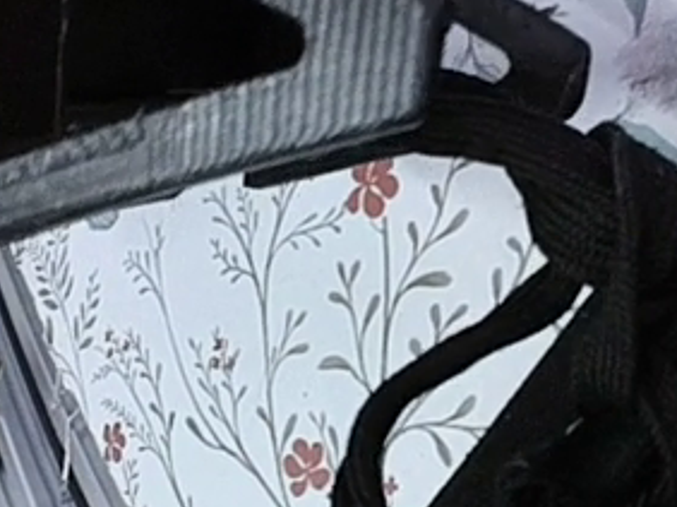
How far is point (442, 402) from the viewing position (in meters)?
0.186

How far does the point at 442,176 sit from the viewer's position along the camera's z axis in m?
0.207

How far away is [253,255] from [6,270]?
178mm

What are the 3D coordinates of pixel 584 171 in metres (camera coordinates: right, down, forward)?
(0.030, -0.010, 0.099)

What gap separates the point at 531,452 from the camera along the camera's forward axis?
0.349 feet

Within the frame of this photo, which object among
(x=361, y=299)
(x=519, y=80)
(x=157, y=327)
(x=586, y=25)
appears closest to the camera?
(x=519, y=80)

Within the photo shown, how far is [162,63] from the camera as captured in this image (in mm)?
122

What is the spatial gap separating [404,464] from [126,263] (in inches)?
5.78

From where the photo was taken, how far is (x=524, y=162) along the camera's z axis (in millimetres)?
100

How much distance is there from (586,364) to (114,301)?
0.224 metres

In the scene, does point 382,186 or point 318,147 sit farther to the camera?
point 382,186

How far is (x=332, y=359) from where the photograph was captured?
0.701ft

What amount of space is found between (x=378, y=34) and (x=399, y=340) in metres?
0.120

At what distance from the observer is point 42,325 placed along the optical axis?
12.89 inches

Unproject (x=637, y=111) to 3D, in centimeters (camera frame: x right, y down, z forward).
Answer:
(6.7, -3.3, 17.6)

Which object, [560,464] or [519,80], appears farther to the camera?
[519,80]

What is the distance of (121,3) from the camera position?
0.379 ft

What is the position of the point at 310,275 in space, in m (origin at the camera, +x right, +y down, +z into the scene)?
(-0.008, 0.006, 0.228)

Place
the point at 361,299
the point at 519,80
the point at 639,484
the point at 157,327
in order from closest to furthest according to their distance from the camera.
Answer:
the point at 639,484, the point at 519,80, the point at 361,299, the point at 157,327

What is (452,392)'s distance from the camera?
7.31 inches

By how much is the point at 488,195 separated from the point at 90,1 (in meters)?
0.113

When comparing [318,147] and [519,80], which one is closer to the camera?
[318,147]

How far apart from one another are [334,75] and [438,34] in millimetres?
13
